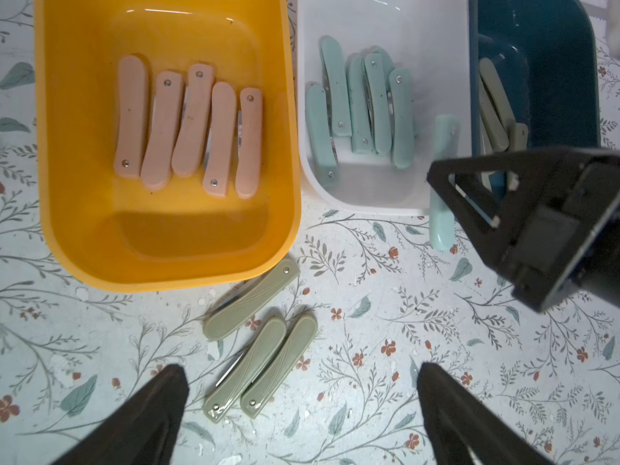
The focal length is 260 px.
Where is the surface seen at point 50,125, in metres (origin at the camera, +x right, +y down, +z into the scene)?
(-0.168, -0.065, 0.166)

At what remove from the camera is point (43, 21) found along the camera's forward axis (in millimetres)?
163

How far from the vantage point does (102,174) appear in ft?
0.71

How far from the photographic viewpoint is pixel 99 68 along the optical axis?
0.726 ft

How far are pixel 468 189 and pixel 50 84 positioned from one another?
279mm

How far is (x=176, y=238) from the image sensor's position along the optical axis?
9.20 inches

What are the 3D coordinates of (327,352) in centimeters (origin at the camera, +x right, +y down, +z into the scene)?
(1.6, 11.1, 25.8)

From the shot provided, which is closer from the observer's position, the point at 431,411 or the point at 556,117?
the point at 431,411

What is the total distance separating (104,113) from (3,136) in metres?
0.08

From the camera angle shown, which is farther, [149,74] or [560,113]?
[560,113]

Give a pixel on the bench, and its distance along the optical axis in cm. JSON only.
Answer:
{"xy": [397, 322], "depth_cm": 27.6}

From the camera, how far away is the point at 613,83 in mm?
359

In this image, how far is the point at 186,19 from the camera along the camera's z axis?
0.24 meters

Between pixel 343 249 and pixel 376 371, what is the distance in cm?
12.2

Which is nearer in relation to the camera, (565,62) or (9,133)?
(9,133)

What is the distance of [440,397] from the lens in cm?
8.2

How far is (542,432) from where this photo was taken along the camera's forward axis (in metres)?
0.31

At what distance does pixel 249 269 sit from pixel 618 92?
1.766ft
